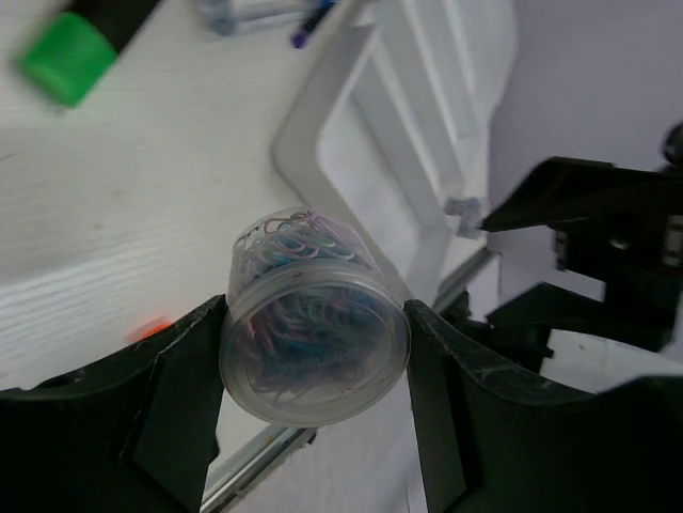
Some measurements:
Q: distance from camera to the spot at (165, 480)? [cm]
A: 9.0
